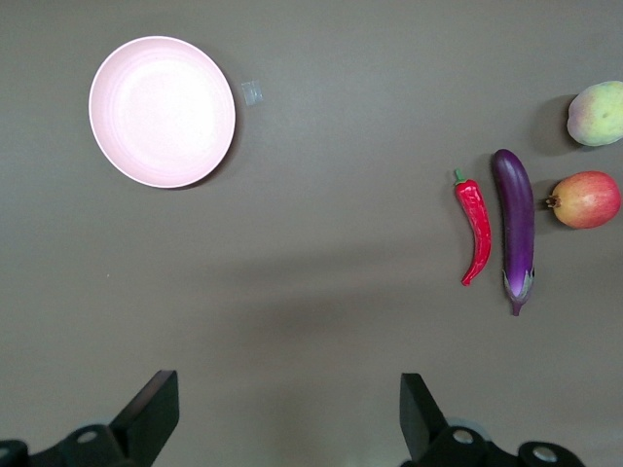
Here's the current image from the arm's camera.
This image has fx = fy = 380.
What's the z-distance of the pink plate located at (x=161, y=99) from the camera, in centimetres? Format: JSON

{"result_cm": 51.8}

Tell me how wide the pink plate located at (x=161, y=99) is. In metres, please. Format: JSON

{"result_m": 0.198}

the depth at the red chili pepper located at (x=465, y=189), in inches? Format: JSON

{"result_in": 21.0}

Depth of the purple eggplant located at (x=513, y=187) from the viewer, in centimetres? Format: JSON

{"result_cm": 51.8}

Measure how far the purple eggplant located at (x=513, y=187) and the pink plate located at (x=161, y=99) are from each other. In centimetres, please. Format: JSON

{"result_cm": 50.2}

